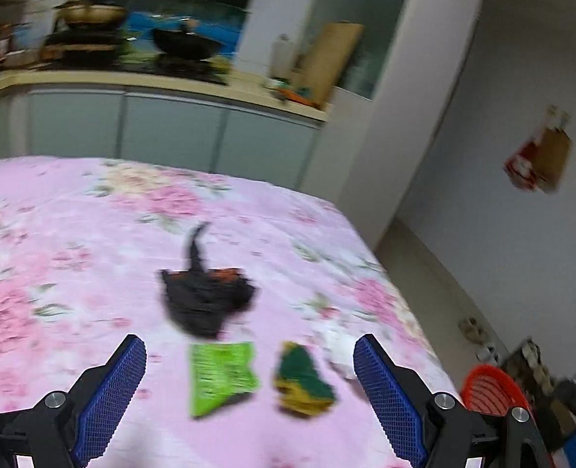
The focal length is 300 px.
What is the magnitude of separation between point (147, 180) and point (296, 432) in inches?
14.89

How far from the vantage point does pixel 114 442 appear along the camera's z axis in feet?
0.45

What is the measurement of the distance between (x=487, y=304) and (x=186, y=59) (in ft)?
7.34

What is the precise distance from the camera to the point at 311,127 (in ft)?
3.76

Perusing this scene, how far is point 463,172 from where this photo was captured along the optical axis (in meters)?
1.95

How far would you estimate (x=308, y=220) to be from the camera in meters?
0.49

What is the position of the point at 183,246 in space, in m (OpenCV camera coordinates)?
(-0.116, 0.013, 0.323)

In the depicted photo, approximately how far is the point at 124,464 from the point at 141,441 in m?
0.02

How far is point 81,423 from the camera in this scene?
0.05 meters

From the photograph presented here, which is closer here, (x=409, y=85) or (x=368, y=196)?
(x=409, y=85)

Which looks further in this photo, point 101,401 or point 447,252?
point 447,252

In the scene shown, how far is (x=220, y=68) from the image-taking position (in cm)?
133.8

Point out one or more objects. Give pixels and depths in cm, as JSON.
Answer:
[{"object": "bright green wrapper", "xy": [223, 376], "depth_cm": 18.9}, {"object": "crumpled black bag", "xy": [206, 300], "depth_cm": 21.7}, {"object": "pink floral tablecloth", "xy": [18, 278], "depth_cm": 19.3}, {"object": "small pale scrap", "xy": [338, 352], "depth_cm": 27.6}]

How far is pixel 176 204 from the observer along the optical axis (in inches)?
15.10

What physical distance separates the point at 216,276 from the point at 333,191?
89.0cm

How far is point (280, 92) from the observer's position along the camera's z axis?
113.3 centimetres

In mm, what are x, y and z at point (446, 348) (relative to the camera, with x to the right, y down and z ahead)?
(899, 603, 1424)

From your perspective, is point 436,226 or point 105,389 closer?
point 105,389
